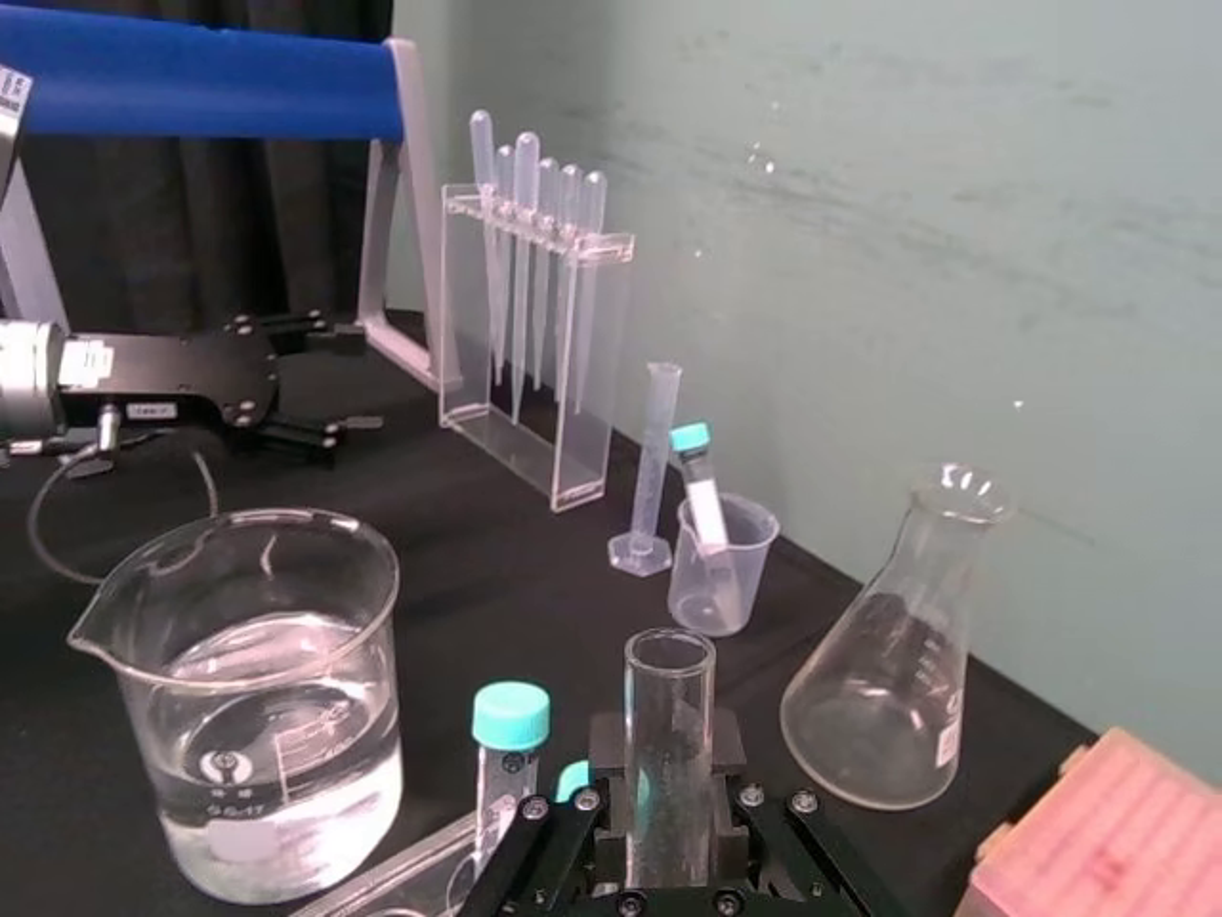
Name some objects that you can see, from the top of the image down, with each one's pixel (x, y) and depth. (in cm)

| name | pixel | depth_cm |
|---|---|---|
| plastic pipette | [484, 153] | 51.6 |
| plastic pipette | [505, 155] | 50.2 |
| plastic pipette | [571, 176] | 45.4 |
| plastic pipette | [526, 176] | 49.2 |
| plastic pipette | [548, 186] | 48.0 |
| plastic pipette | [594, 190] | 44.6 |
| clear test tube rack | [590, 297] | 46.7 |
| plastic pipette | [640, 553] | 48.7 |
| small plastic beaker | [709, 595] | 42.1 |
| vial with teal cap | [720, 610] | 42.5 |
| glass beaker | [251, 654] | 28.1 |
| glass beaker | [873, 713] | 33.0 |

